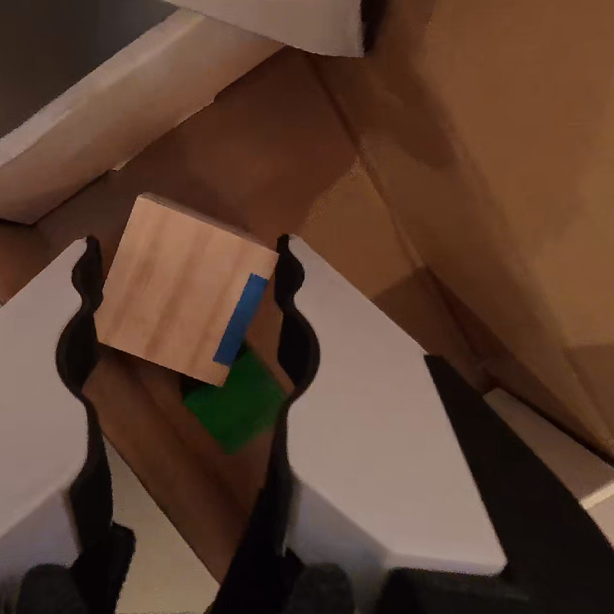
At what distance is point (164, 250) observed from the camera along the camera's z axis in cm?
12.7

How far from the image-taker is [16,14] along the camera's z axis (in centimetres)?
13.7

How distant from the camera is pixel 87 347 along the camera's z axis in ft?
0.318

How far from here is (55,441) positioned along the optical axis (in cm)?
7.0

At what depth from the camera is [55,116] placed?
9.8 cm

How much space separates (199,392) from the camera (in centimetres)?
15.1

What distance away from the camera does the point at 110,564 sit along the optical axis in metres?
0.184

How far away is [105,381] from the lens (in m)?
0.134
